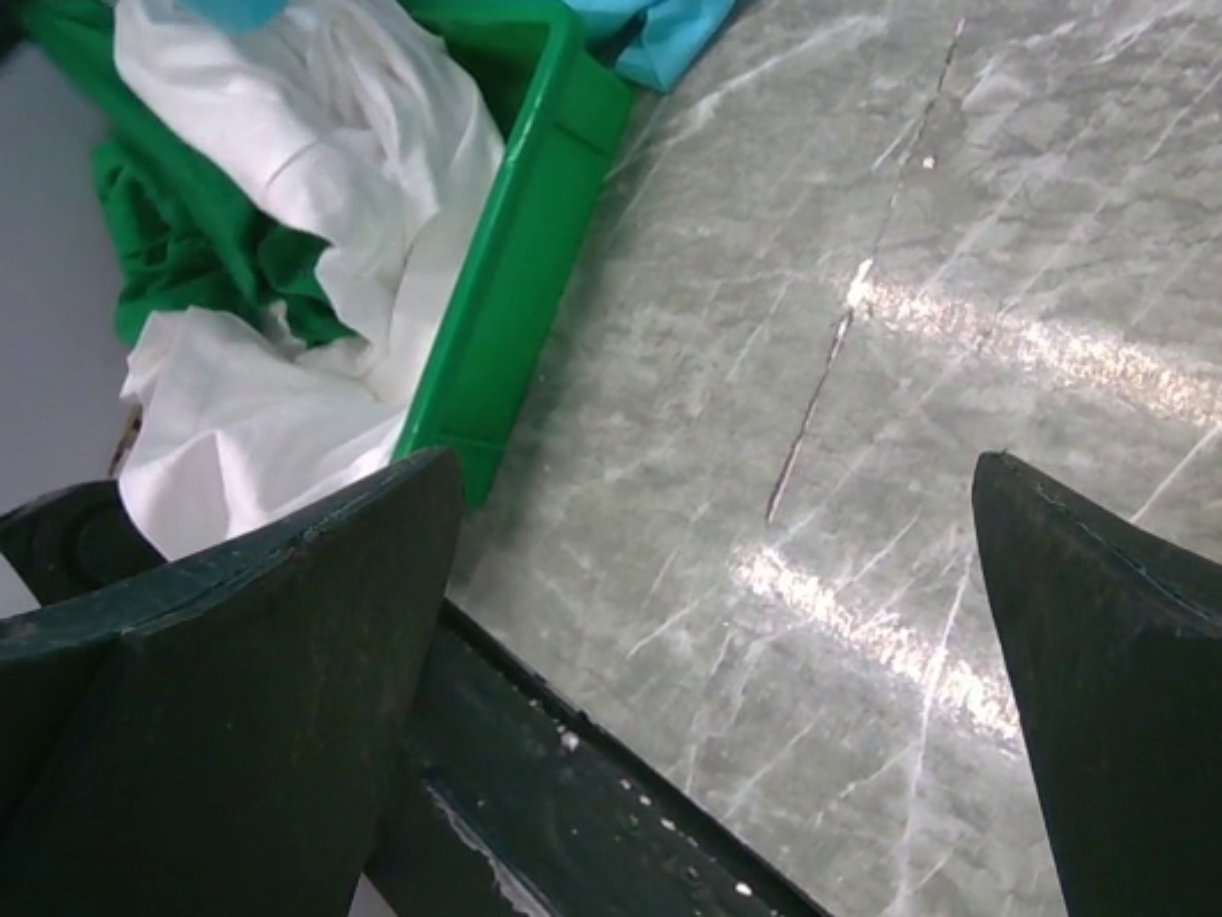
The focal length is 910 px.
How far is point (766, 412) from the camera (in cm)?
35.6
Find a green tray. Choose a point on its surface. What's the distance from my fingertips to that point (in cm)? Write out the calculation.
Where the fingertips would meet: at (710, 473), depth ≈ 14.9 cm
Green tray: at (559, 106), depth ≈ 39.8 cm
Ahead = object depth - fingertip depth = 39.8 - 14.9 = 24.9 cm
Right of the fingertips ≈ -7.6 cm
Down from the fingertips ≈ -13.1 cm
Total distance = √(ahead² + right² + down²) = √(24.9² + (-7.6)² + (-13.1)²) = 29.1 cm
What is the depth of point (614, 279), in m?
0.423
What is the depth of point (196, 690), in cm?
7.9
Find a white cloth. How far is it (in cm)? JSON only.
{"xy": [336, 111], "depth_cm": 42.4}
